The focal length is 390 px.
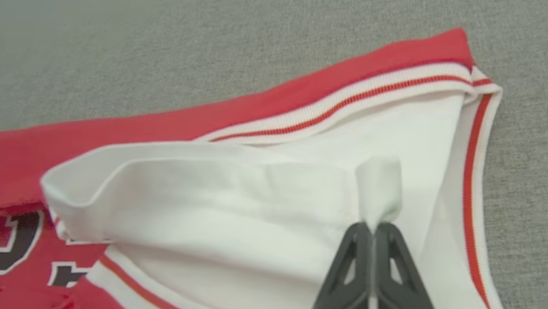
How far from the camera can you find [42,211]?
0.214 m

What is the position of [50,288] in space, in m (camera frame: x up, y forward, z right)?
(-0.058, 0.180, -0.094)

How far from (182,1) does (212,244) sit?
0.769ft

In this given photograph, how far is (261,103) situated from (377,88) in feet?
0.187

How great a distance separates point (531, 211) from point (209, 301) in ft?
0.414

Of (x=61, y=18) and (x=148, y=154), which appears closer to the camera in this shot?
(x=148, y=154)

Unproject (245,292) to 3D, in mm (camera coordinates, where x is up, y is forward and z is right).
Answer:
(-50, 142, -10)

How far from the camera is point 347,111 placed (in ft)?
0.507

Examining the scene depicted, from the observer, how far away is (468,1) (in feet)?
0.712

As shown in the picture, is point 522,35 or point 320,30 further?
point 320,30

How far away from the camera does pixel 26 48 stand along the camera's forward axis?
1.173 ft

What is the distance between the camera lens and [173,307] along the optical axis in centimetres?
14.8

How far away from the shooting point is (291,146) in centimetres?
16.2

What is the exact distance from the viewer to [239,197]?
0.474 feet

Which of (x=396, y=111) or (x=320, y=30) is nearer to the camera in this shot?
(x=396, y=111)

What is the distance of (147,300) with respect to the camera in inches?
6.02

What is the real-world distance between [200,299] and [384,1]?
7.84 inches

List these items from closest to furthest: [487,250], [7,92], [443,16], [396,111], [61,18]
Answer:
[487,250] → [396,111] → [443,16] → [7,92] → [61,18]

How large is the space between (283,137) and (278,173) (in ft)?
0.097

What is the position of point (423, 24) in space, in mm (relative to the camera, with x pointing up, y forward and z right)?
(73, 214, 83)

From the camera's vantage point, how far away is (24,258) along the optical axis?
0.203m

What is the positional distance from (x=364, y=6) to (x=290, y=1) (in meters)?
0.054

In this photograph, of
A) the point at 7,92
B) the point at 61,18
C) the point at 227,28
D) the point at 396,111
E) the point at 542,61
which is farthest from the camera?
the point at 61,18
